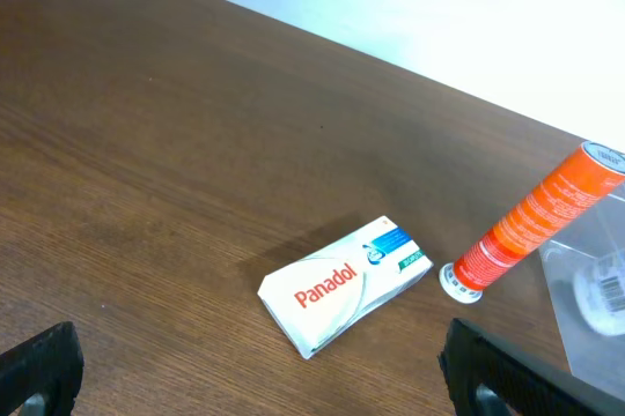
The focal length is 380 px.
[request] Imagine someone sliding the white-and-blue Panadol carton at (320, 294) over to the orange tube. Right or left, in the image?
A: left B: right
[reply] B
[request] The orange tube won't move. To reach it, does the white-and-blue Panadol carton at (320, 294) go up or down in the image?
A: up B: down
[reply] A
